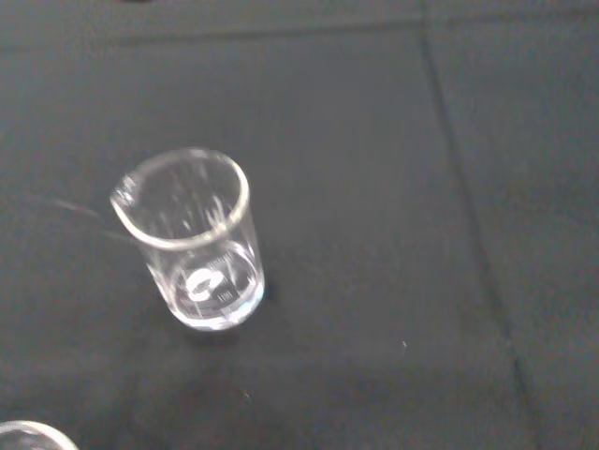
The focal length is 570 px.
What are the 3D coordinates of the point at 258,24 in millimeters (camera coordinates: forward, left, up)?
(567, 43, 199)

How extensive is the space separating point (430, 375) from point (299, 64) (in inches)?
12.31

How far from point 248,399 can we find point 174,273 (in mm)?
85

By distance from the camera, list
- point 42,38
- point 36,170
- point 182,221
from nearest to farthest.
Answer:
point 182,221
point 36,170
point 42,38

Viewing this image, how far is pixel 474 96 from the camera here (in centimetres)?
48.2

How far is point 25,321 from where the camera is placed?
374 millimetres

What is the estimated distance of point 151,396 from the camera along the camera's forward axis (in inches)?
13.25

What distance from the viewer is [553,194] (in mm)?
411

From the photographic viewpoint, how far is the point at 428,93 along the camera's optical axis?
0.487m

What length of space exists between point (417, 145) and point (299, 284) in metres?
0.156

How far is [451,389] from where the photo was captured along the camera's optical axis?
328mm

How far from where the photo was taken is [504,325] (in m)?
0.350

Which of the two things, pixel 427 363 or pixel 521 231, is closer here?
pixel 427 363

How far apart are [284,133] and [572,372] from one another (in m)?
0.270

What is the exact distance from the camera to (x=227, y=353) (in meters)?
0.350

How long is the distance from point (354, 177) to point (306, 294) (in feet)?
0.356

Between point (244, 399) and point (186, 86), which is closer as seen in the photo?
point (244, 399)

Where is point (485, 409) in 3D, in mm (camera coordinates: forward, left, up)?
(320, -102, -102)

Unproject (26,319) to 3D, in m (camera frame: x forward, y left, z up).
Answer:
(0.375, 0.179, -0.061)

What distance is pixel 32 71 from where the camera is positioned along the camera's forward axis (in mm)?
544

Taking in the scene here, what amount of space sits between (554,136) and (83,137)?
0.380m

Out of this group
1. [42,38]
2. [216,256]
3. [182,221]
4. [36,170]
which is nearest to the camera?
[216,256]

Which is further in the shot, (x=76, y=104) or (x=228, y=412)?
(x=76, y=104)
